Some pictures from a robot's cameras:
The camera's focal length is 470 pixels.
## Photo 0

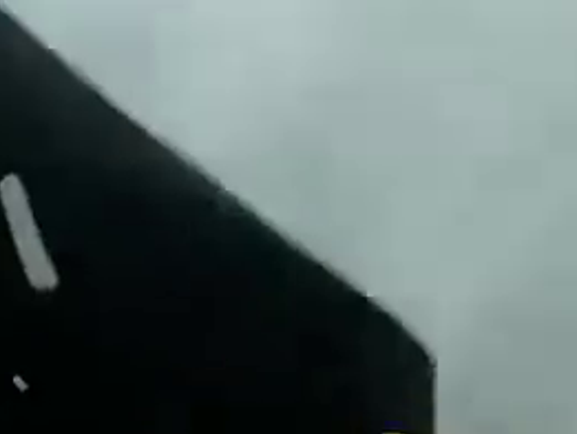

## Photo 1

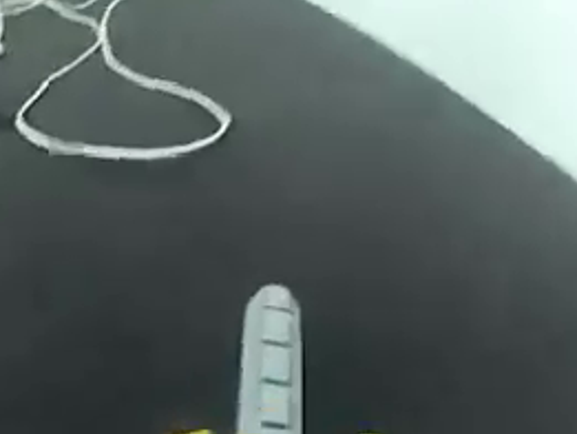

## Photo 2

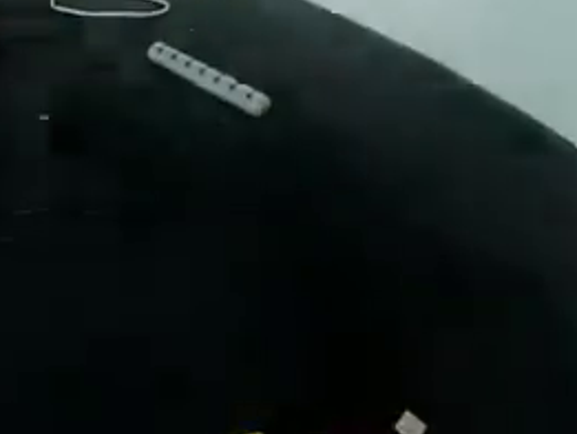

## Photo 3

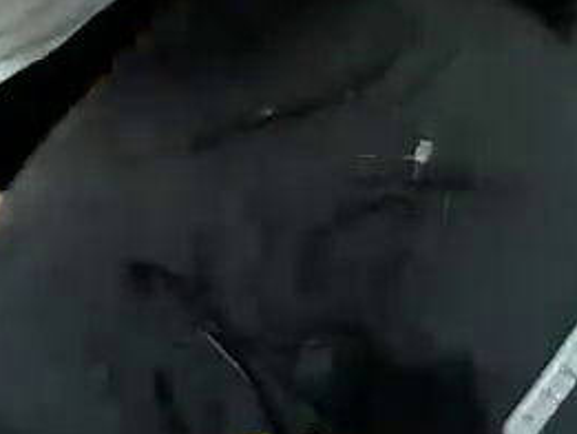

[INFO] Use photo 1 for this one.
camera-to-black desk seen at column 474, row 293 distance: 8.8 in
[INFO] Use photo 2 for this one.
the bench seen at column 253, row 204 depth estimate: 10.4 in
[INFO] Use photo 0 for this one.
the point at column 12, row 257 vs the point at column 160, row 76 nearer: the point at column 12, row 257
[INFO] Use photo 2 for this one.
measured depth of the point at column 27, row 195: 8.6 in
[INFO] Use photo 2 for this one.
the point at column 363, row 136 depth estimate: 14.7 in
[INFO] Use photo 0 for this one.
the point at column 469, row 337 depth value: 23.9 in
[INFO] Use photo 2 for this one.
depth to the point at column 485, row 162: 16.2 in
